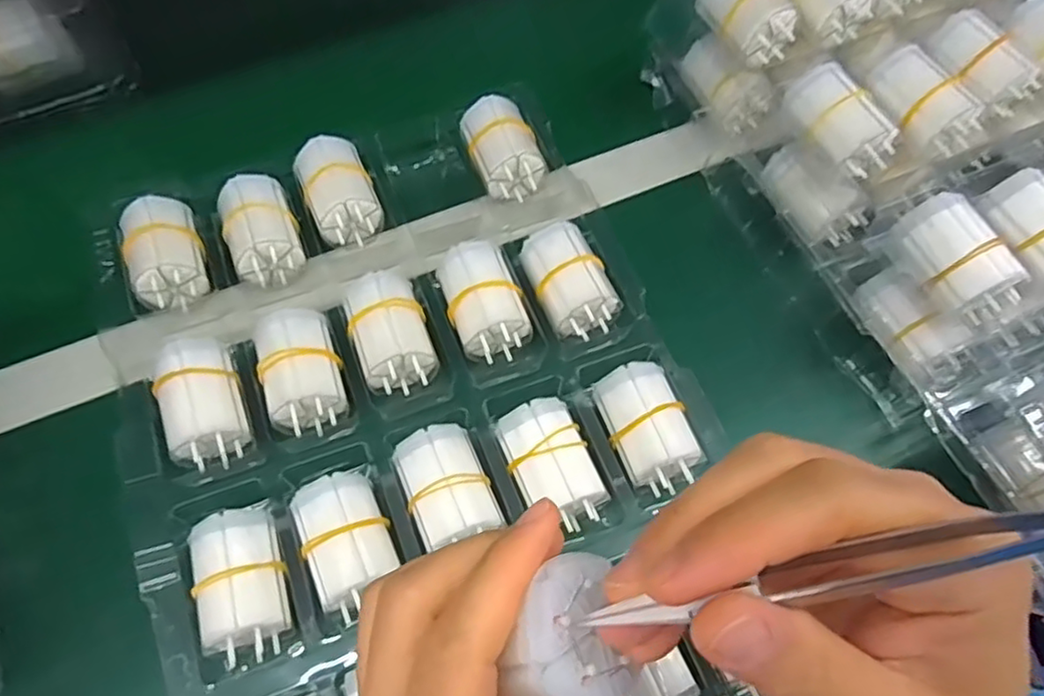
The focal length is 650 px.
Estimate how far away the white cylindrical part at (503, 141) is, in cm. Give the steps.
Opposite edges: (479, 98), (527, 196)
True size ≈ 6.8 cm
Size in pixels = √((527 − 479)² + (196 − 98)²) = 109 px
Distance from the camera = focal length × true size ÷ size in pixels = 650 × 6.8 ÷ 109 = 40.6 cm
